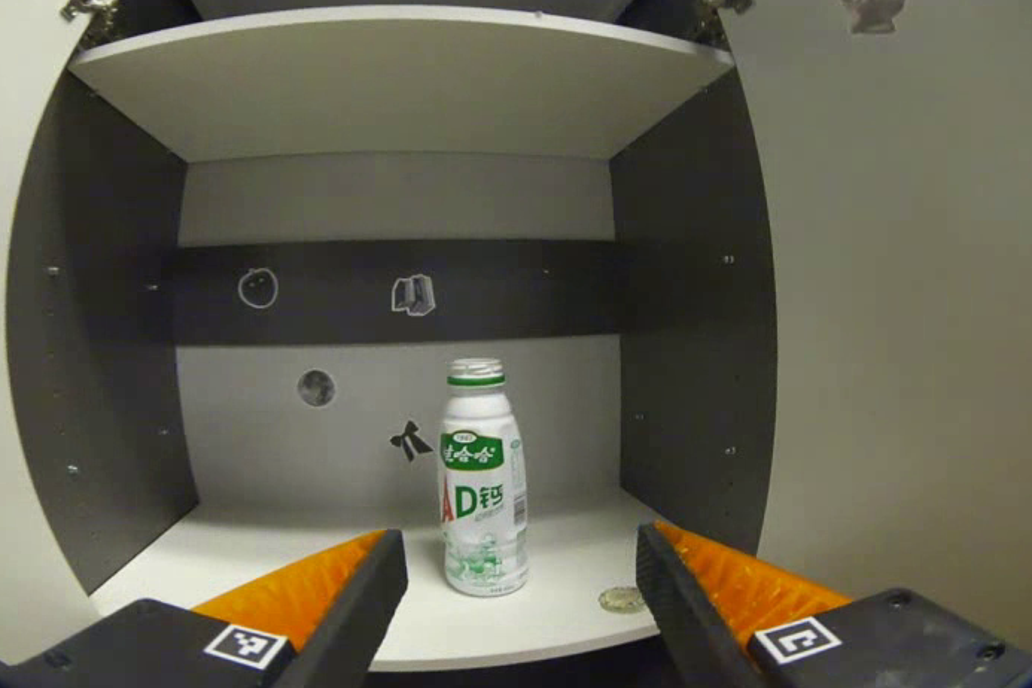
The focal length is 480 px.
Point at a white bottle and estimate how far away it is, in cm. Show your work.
Pixel: (481, 450)
Opposite edges: (440, 479), (525, 475)
Span in the image = sqrt((525 - 440)**2 + (479 - 475)**2) = 85 px
Real span ~ 5.8 cm
Distance = focal length * real span / span in the image = 480 * 5.8 / 85 = 32.8 cm
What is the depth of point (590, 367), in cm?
53.6
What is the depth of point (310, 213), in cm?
46.8
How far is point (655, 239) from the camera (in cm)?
45.2
